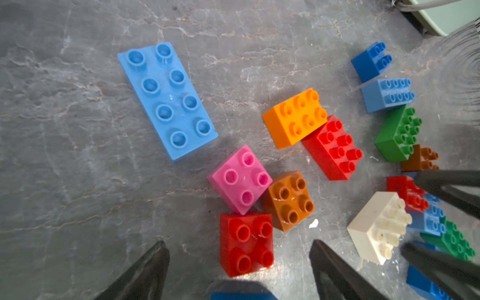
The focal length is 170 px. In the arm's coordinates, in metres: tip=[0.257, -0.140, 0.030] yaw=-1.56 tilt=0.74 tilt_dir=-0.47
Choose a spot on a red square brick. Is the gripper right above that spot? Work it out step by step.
Red square brick: at (246, 243)
Going straight down, the gripper lands at: (234, 243)
Offset right in the image ≈ 0.008 m
Offset up in the image ≈ -0.001 m
Image right, in the arm's axes = (cos(yaw), sin(yaw)) = (cos(-1.56), sin(-1.56)) = (0.011, -1.000)
Image up, in the arm's axes = (-sin(yaw), cos(yaw)) = (1.000, 0.011)
Move = offset right × image right + offset up × image up = 0.008 × (0.011, -1.000) + (-0.001) × (1.000, 0.011) = (-0.001, -0.008) m
New position = tip + move = (0.257, -0.140) + (-0.001, -0.008) = (0.256, -0.148) m
Distance to move = √((-0.001)² + (-0.008)²) = 0.008 m
Lined up (within 0.02 m)? 0.008 < 0.02, so yes
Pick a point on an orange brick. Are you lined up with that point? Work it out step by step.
Orange brick: at (295, 118)
Going straight down, the gripper lands at: (234, 243)
Offset right in the image ≈ 0.053 m
Offset up in the image ≈ 0.080 m
Image right, in the arm's axes = (cos(yaw), sin(yaw)) = (cos(-1.56), sin(-1.56)) = (0.011, -1.000)
Image up, in the arm's axes = (-sin(yaw), cos(yaw)) = (1.000, 0.011)
Move = offset right × image right + offset up × image up = 0.053 × (0.011, -1.000) + 0.080 × (1.000, 0.011) = (0.081, -0.052) m
New position = tip + move = (0.257, -0.140) + (0.081, -0.052) = (0.338, -0.192) m
Distance to move = √(0.081² + (-0.052)²) = 0.096 m
Lined up (within 0.02 m)? 0.096 ≥ 0.02, so no
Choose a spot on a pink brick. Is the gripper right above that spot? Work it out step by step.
Pink brick: at (240, 179)
Going straight down, the gripper lands at: (234, 243)
Offset right in the image ≈ 0.004 m
Offset up in the image ≈ 0.035 m
Image right, in the arm's axes = (cos(yaw), sin(yaw)) = (cos(-1.56), sin(-1.56)) = (0.011, -1.000)
Image up, in the arm's axes = (-sin(yaw), cos(yaw)) = (1.000, 0.011)
Move = offset right × image right + offset up × image up = 0.004 × (0.011, -1.000) + 0.035 × (1.000, 0.011) = (0.035, -0.004) m
New position = tip + move = (0.257, -0.140) + (0.035, -0.004) = (0.292, -0.144) m
Distance to move = √(0.035² + (-0.004)²) = 0.035 m
Lined up (within 0.02 m)? 0.035 ≥ 0.02, so no
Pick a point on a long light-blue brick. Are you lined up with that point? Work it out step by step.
Long light-blue brick: at (166, 101)
Going straight down, the gripper lands at: (234, 243)
Offset right in the image ≈ -0.042 m
Offset up in the image ≈ 0.077 m
Image right, in the arm's axes = (cos(yaw), sin(yaw)) = (cos(-1.56), sin(-1.56)) = (0.011, -1.000)
Image up, in the arm's axes = (-sin(yaw), cos(yaw)) = (1.000, 0.011)
Move = offset right × image right + offset up × image up = -0.042 × (0.011, -1.000) + 0.077 × (1.000, 0.011) = (0.077, 0.043) m
New position = tip + move = (0.257, -0.140) + (0.077, 0.043) = (0.334, -0.097) m
Distance to move = √(0.077² + 0.043²) = 0.088 m
Lined up (within 0.02 m)? 0.088 ≥ 0.02, so no
